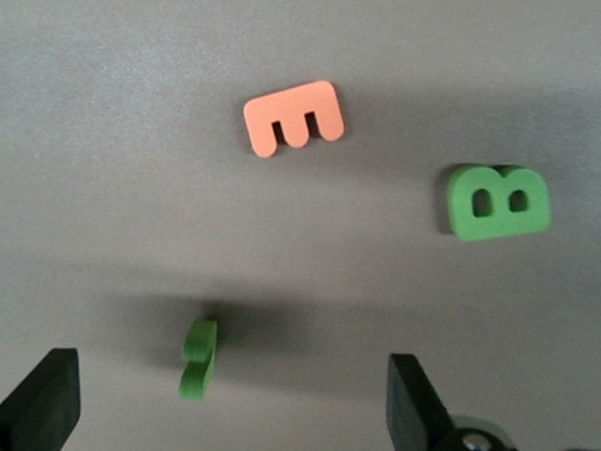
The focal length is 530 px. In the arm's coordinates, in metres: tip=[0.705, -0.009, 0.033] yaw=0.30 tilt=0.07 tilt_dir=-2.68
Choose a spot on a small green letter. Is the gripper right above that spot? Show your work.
Small green letter: pixel (196, 359)
Going straight down, the gripper lands at: (245, 336)
Error right in the picture ≈ -0.014 m
Error up in the picture ≈ 0.001 m
Picture right, in the arm's axes = (cos(yaw), sin(yaw)) = (cos(0.30), sin(0.30)) = (0.955, 0.296)
Picture up, in the arm's axes = (-sin(yaw), cos(yaw)) = (-0.296, 0.955)
Move = error right × picture right + error up × picture up = -0.014 × (0.955, 0.296) + 0.001 × (-0.296, 0.955) = (-0.014, -0.003) m
New position = tip + move = (0.705, -0.009) + (-0.014, -0.003) = (0.691, -0.012) m
Length of the move = √((-0.014)² + (-0.003)²) = 0.014 m
Lined up (within 0.02 m)? 0.014 < 0.02, so yes
